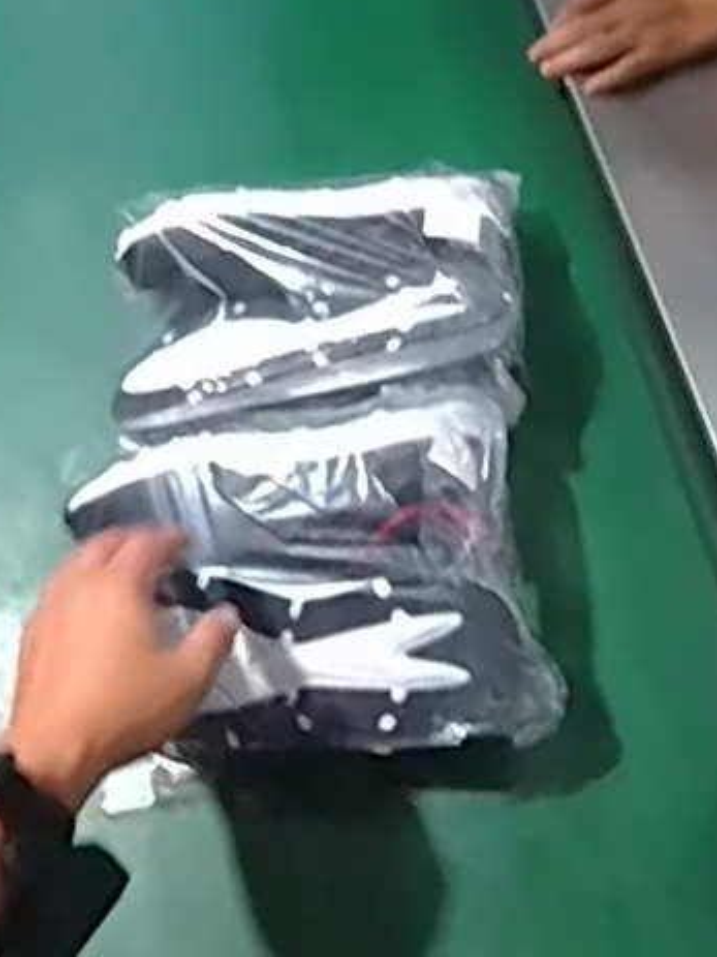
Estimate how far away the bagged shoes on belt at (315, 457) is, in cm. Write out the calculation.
Opposite edges: (319, 184), (319, 751)
Real span ≈ 35.9 cm
Span in the image = 751 - 184 = 567 px
Focal length ≈ 1230 px
Depth = focal length * real span / span in the image = 1230 * 35.9 / 567 = 77.9 cm
